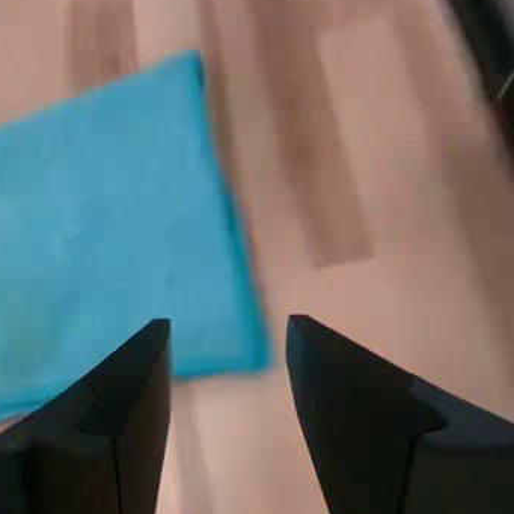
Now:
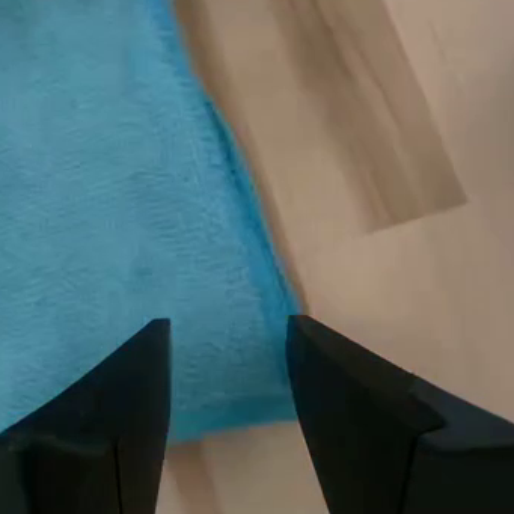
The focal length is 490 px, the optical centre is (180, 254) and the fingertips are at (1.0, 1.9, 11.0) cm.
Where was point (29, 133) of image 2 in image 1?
[118, 188]
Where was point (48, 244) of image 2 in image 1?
[120, 257]
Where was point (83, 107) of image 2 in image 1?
[152, 176]
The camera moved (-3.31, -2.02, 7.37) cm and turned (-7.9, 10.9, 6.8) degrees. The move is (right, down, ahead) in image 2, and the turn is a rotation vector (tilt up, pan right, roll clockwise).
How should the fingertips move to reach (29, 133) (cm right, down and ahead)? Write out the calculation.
Match in image 1: (118, 188)
Lens distortion: small
With the camera's turn undone = (118, 188) rotated by (7.9, -10.9, -6.8) degrees = (4, 127)
Disparity in x = 4 - 29 = -25 px
Pixels from centre = 4 - 180 = -176 px
Depth = (focal length · move right - pixels from centre · move ahead) / disparity = (490 · (-3.31) - (-176) · 7.37) / (-25) = (-1621.9 - (-1297.12)) / (-25) = -324.78 / (-25) = 13.0 cm
Right of the camera = (x - centre x) · depth / focal length = (29 - 180) · 13.0 / 490 = -4.0 cm
Down from the camera = (y - centre y) · depth / focal length = (133 - 254) · 13.0 / 490 = -3.2 cm
Offset = (right, down, depth) - fingertips = (-4.0, -3.2, 13.0) - (1.0, 1.9, 11.0) = (-5.0, -5.1, 2.0) cm
Would the fingertips close on that exact spot? no
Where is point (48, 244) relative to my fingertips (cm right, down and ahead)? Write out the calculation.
Match in image 1: (120, 257)
Lens distortion: small
With the camera's turn undone = (120, 257) rotated by (7.9, -10.9, -6.8) degrees = (18, 201)
Disparity in y = 201 - 244 = -43 px
Pixels from centre = 201 - 254 = -53 px
Depth = (focal length · move down - pixels from centre · move ahead) / disparity = (490 · (-2.02) - (-53) · 7.37) / (-43) = (-989.8 - (-390.61)) / (-43) = -599.19 / (-43) = 13.9 cm
Right of the camera = (x - centre x) · depth / focal length = (48 - 180) · 13.9 / 490 = -3.7 cm
Down from the camera = (y - centre y) · depth / focal length = (244 - 254) · 13.9 / 490 = -0.3 cm
Offset = (right, down, depth) - fingertips = (-3.7, -0.3, 13.9) - (1.0, 1.9, 11.0) = (-4.7, -2.2, 2.9) cm
Would the fingertips close on that exact spot? no
